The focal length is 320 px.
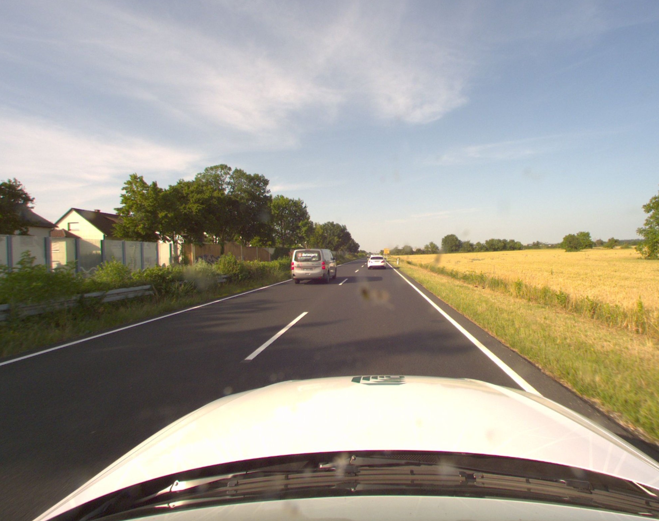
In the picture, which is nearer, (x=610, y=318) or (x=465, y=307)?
(x=465, y=307)

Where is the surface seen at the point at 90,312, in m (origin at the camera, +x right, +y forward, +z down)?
(-5.75, 8.88, 1.24)

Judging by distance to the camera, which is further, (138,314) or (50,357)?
(138,314)

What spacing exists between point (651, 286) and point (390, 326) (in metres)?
14.2

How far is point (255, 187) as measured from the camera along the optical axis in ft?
166

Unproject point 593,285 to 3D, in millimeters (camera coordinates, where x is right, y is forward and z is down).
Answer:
(12088, 13342, 1165)

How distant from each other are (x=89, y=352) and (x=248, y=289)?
33.2 feet

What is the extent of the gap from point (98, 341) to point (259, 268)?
42.4 ft

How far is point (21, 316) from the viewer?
7.34 meters

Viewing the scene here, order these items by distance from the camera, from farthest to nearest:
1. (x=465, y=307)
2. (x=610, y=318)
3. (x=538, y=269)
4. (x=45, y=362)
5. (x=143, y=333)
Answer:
(x=538, y=269), (x=610, y=318), (x=465, y=307), (x=143, y=333), (x=45, y=362)

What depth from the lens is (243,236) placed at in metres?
60.9

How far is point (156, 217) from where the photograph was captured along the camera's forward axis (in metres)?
34.8

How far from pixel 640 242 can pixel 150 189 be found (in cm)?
5509

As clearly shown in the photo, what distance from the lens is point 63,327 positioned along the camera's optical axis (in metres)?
7.70

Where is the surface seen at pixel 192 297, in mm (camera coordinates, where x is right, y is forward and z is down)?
(-4599, 11942, 1254)

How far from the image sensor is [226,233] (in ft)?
178

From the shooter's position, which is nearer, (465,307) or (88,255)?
(465,307)

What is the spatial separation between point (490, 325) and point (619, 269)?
989 inches

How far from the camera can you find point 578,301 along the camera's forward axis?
10658 mm

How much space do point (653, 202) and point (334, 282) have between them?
4169 centimetres

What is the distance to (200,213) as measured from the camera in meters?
40.8

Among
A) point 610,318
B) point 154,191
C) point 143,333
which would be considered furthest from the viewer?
point 154,191

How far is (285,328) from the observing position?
7.04 m
